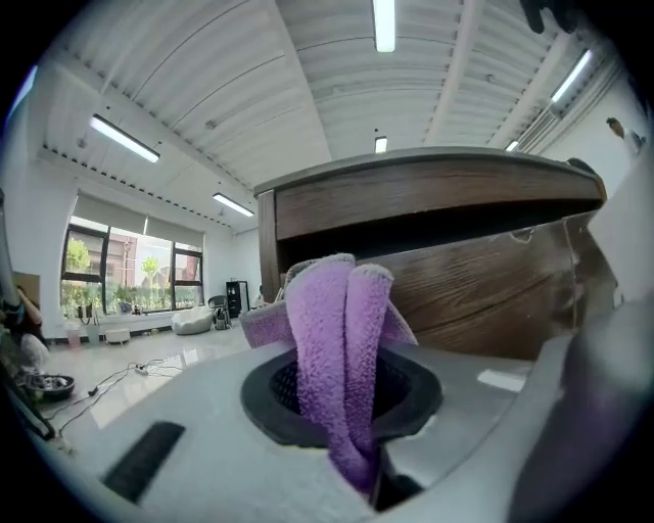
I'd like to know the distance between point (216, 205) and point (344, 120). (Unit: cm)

The distance is about 348 cm.

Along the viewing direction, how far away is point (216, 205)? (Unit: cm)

Maybe 326 cm.

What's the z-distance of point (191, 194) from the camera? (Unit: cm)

I'd say 259 cm.

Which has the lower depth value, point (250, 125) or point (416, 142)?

Point (250, 125) is closer.

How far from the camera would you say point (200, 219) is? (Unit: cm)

The depth is 344 cm.

